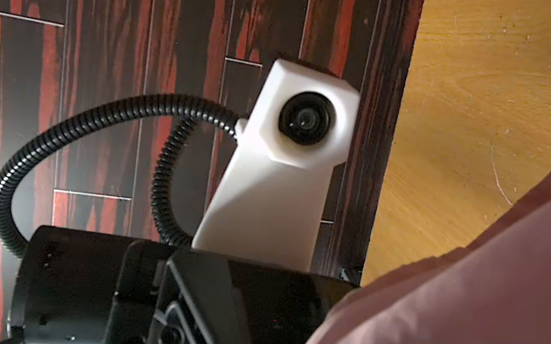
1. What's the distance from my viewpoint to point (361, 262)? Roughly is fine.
Roughly 81cm.
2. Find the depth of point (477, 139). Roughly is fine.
Roughly 47cm.
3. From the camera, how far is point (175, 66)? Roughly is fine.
Roughly 67cm.
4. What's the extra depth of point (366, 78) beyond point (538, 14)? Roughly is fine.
Roughly 32cm.
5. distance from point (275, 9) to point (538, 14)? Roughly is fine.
Roughly 38cm.
